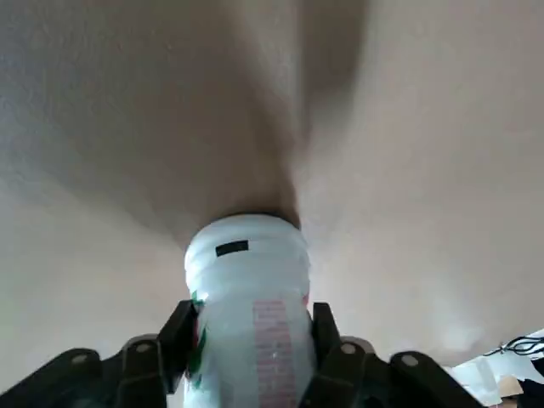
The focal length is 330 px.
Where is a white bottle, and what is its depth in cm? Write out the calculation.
Position in the image: (246, 263)
Edge pixels: (201, 311), (306, 311)
Size in the image = 306 - 201 = 105 px
Actual size ≈ 4.3 cm
Distance = focal length × actual size / size in the image = 330 × 4.3 / 105 = 13.5 cm
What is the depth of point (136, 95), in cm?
9.5
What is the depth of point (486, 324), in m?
0.459
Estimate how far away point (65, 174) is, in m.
0.116
